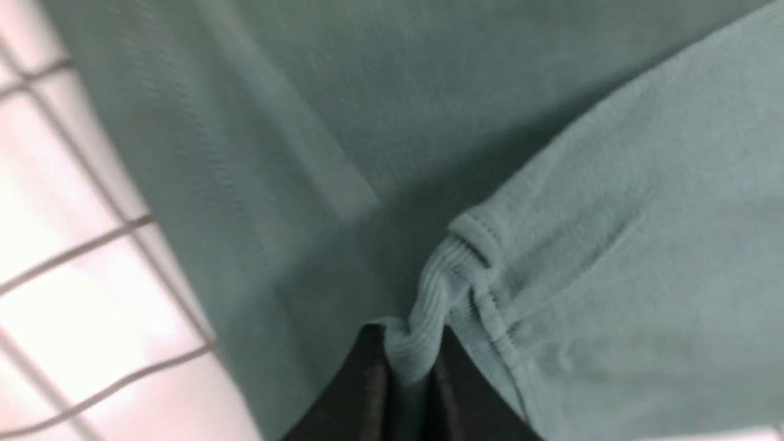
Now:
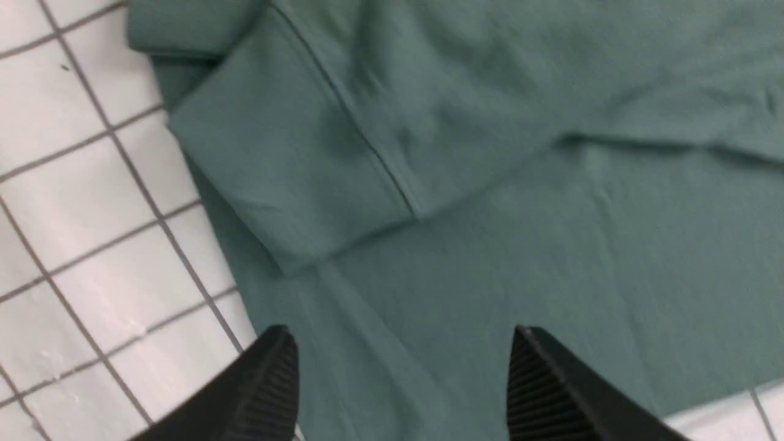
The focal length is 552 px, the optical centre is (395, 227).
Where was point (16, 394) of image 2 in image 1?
out of view
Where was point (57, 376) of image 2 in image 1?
out of view
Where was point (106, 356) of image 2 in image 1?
out of view
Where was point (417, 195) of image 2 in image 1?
out of view
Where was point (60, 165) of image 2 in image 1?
out of view
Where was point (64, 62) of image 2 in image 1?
out of view
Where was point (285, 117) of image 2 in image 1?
out of view
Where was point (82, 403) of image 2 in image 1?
out of view
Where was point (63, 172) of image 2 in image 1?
out of view
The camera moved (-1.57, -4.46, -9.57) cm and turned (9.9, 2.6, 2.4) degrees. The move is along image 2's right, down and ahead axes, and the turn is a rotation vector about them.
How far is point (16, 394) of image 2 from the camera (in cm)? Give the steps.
Same point in image 1: out of view, so can't triangulate
Depth by eye ≈ 23.4 cm
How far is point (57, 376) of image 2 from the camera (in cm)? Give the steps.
Same point in image 1: out of view, so can't triangulate
Depth by eye ≈ 23.1 cm
